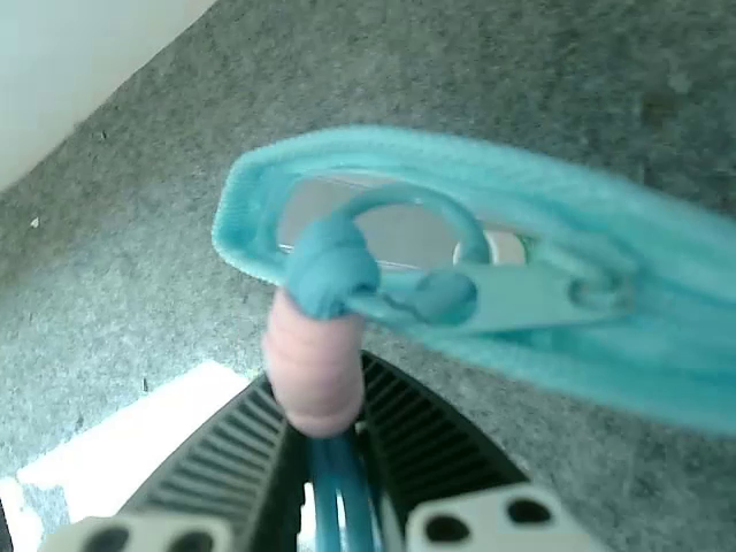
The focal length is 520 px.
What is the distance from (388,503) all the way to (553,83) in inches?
10.00

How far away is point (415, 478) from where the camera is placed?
83 mm

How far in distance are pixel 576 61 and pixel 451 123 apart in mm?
70

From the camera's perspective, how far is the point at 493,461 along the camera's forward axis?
0.282 feet

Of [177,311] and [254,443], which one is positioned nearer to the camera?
[254,443]

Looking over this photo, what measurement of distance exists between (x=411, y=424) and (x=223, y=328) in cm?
27.1

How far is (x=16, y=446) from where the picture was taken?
412mm

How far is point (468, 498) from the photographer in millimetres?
77

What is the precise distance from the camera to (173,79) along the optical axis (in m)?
0.369

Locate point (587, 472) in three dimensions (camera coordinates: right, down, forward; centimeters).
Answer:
(11.2, 9.8, 26.6)

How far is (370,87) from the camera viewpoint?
1.029ft

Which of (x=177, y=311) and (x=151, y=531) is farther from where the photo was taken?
(x=177, y=311)

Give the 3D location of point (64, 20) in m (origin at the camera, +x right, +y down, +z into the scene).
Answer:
(-0.204, -0.175, 0.349)

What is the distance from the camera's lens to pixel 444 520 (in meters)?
0.073

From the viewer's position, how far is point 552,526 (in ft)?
0.236

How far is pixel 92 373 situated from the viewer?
0.384 m

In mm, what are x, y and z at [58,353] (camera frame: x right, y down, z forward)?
(-236, 56, 398)

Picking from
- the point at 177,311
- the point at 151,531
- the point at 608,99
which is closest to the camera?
the point at 151,531

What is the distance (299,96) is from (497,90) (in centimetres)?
12.4

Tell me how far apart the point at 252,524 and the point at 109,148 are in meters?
0.383

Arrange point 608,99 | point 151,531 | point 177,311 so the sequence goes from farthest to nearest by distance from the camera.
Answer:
point 177,311
point 608,99
point 151,531

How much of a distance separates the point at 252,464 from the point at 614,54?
268mm

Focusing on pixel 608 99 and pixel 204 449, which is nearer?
pixel 204 449
